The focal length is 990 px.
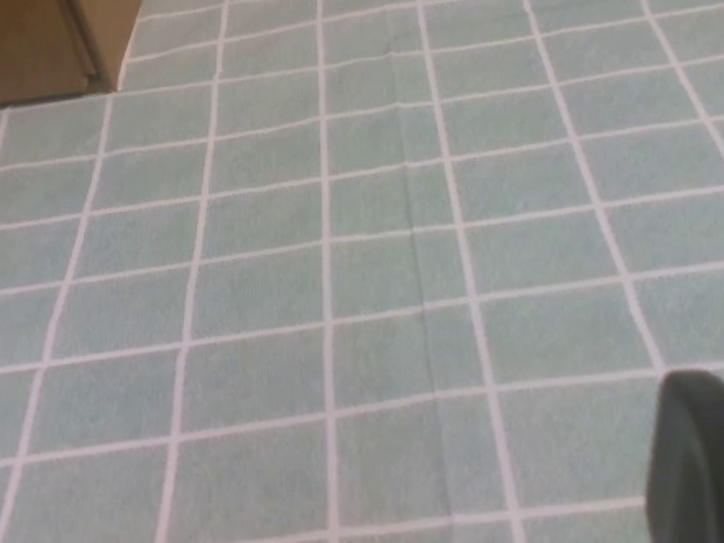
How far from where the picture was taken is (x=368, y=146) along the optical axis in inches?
15.49

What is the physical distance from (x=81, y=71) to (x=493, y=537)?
29.1cm

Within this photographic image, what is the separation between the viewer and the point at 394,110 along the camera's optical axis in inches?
16.11

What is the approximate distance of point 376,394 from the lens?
300 mm

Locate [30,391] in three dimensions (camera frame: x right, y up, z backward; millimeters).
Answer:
(-108, -39, -323)

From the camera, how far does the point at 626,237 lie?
33.4cm

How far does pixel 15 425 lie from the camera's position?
1.028 feet

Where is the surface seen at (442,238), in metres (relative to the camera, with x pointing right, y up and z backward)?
(0.028, 0.012, -0.347)

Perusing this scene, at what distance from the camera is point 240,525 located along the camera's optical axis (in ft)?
0.90

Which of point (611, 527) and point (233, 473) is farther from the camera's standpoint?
point (233, 473)

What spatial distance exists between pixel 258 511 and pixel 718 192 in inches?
7.44

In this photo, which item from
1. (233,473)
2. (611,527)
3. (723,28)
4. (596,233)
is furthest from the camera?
(723,28)

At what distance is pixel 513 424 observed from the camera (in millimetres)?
285

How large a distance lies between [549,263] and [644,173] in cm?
5.7

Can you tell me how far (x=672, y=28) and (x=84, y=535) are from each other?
308 millimetres

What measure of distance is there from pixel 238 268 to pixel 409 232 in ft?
0.20

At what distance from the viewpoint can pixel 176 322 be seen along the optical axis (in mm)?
336

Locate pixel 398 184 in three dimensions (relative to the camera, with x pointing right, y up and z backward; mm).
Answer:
(14, 33, -373)

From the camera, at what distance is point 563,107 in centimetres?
39.2

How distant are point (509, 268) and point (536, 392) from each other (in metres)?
0.05

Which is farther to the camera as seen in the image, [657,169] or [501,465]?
[657,169]

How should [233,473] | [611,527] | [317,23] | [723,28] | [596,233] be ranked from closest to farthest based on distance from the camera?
[611,527]
[233,473]
[596,233]
[723,28]
[317,23]
